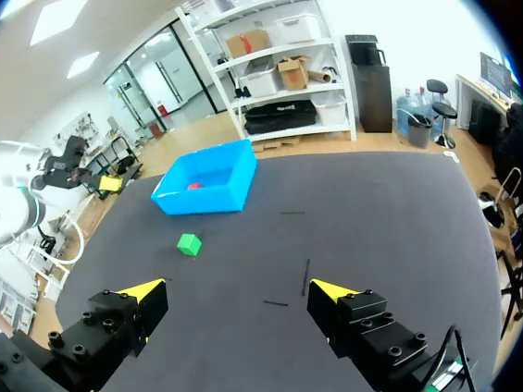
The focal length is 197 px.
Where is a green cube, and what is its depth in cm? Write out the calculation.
Location: (189, 244)
Edge pixels: (178, 239), (200, 249)
Apparent span = sqrt((200 - 178)**2 + (249 - 239)**2) = 24 px
Physical span ~ 4.7 cm
Depth = focal length * physical span / apparent span = 197 * 4.7 / 24 = 38.6 cm
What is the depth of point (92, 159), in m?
3.162
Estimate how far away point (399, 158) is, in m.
0.319
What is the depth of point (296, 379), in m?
0.169
